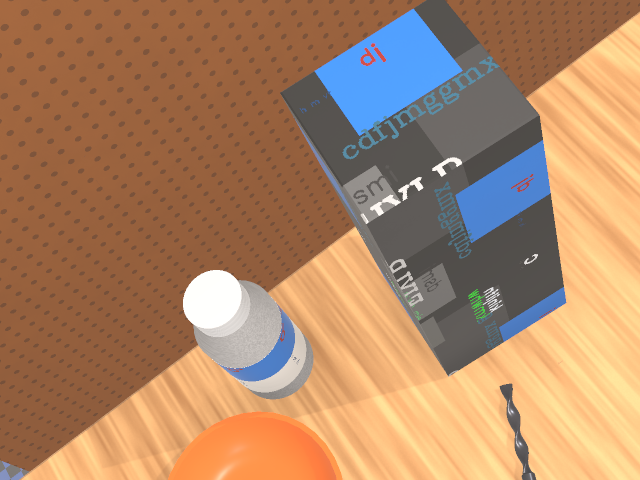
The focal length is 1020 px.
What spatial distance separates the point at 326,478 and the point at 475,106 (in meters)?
0.238

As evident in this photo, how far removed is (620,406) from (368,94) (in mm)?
232

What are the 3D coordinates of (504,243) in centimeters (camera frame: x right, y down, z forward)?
(8.1, 0.2, 44.7)

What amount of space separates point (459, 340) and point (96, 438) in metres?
0.224

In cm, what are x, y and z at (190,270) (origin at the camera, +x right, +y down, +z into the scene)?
(-13.7, 3.2, 107.8)

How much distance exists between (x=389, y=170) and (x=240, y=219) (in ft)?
2.271

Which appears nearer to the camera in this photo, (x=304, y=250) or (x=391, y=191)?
(x=391, y=191)

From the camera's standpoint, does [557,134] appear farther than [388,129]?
Yes

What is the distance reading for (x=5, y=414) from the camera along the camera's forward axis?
1.077 meters

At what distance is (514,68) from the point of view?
1.156m

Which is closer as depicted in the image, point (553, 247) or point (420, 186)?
point (420, 186)

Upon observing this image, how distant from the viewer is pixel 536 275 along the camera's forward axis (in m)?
0.495

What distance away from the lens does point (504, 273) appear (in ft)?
1.554

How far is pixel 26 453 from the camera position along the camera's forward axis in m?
1.161

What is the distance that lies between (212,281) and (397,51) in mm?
156

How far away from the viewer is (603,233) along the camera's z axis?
55.9cm

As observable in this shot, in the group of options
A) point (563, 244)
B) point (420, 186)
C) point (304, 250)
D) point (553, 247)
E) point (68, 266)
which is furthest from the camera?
point (304, 250)

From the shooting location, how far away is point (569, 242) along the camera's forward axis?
562 millimetres

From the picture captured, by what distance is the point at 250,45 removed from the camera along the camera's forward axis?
2.873ft

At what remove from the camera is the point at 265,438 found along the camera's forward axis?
0.552m

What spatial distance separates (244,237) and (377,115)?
71.1cm

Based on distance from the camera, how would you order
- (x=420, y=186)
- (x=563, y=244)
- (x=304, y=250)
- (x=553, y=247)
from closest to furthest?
(x=420, y=186) → (x=553, y=247) → (x=563, y=244) → (x=304, y=250)

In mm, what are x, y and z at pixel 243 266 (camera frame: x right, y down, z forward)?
(-85, 30, 1134)
